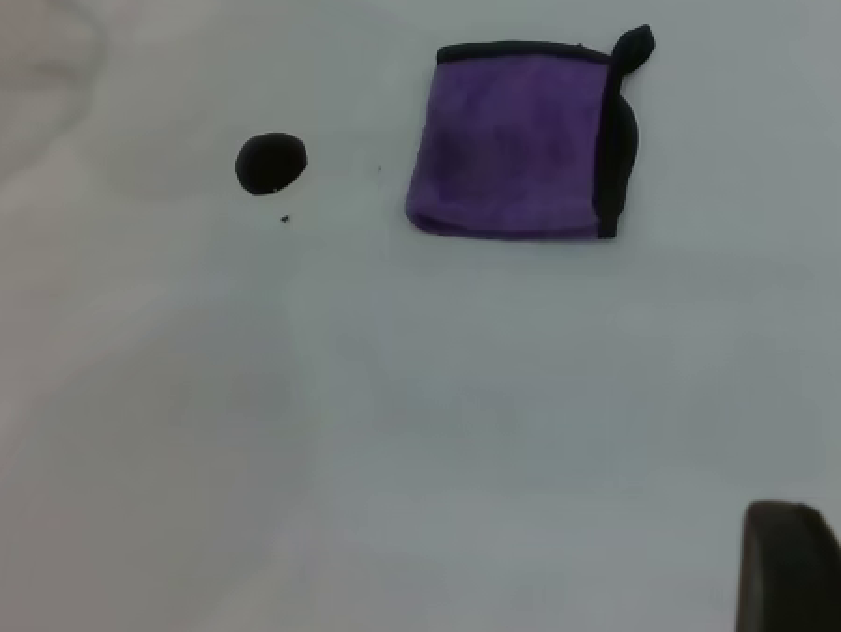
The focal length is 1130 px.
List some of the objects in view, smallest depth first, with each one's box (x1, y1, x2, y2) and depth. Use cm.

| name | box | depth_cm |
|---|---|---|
| purple folded cloth | [406, 26, 656, 241] | 59.7 |
| black round object | [235, 133, 308, 194] | 61.1 |

